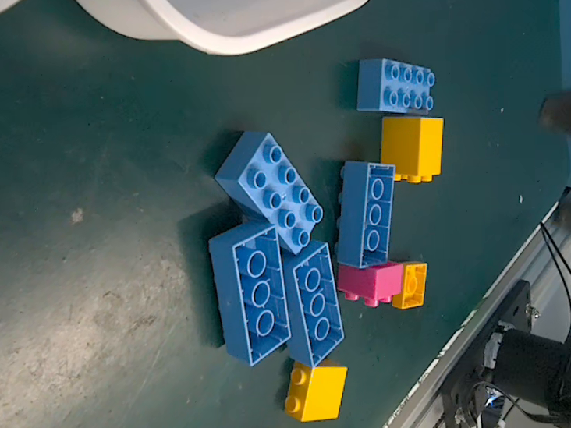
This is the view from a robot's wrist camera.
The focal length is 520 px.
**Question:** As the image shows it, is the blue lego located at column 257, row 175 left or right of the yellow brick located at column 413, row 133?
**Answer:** left

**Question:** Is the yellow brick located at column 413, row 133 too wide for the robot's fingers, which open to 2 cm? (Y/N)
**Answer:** Y

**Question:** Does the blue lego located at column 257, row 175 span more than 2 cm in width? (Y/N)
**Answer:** Y

